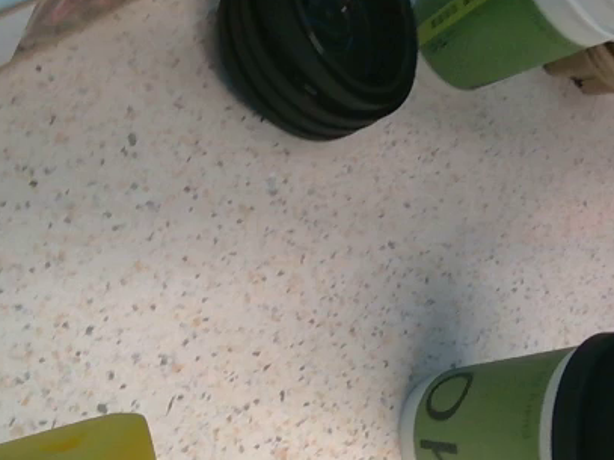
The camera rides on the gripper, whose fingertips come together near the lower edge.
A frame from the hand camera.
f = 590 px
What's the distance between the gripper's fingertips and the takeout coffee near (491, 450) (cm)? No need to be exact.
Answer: 16 cm
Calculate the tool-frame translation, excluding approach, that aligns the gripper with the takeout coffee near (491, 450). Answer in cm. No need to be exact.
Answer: 4 cm right; 11 cm down
